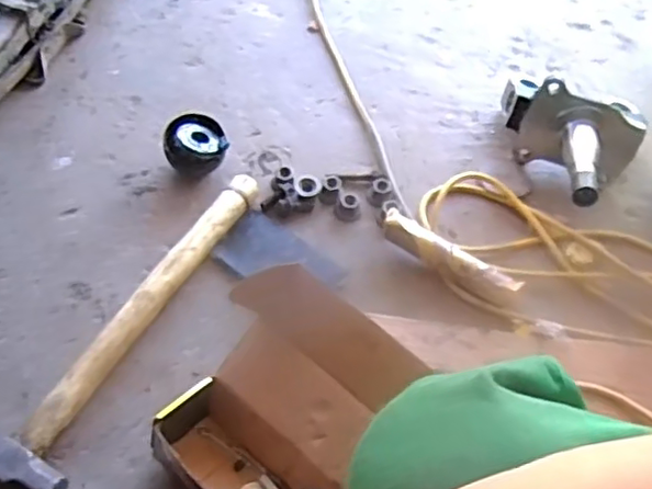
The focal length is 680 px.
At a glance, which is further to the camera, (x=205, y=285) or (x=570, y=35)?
(x=570, y=35)

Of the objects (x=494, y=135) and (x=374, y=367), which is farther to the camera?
(x=494, y=135)

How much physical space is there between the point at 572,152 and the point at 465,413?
1.793 ft

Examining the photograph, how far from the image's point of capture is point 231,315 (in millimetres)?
716

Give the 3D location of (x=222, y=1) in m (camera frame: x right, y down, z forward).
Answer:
(-0.145, -0.334, 0.961)

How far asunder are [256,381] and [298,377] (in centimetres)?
3.8

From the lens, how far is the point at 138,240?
74.7cm

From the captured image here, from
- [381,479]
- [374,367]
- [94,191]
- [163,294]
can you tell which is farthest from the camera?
[94,191]

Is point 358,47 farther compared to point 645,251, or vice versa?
point 358,47

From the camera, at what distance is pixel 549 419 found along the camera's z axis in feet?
0.92

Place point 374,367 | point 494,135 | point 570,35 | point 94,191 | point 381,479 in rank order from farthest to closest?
1. point 570,35
2. point 494,135
3. point 94,191
4. point 374,367
5. point 381,479

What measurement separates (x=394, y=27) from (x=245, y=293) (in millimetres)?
535

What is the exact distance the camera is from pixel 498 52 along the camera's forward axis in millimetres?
956

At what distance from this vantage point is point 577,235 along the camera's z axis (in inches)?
30.70

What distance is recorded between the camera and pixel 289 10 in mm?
960

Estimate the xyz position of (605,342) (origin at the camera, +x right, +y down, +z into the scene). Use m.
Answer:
(0.294, 0.105, 0.723)

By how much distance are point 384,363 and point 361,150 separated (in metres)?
0.34

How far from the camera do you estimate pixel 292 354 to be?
578 millimetres

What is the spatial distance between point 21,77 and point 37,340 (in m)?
0.35

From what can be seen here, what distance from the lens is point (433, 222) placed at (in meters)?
0.77

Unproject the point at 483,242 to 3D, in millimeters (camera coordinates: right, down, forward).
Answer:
(184, 0, 809)

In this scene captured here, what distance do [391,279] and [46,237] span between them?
383 mm

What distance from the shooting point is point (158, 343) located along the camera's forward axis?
68.0 cm
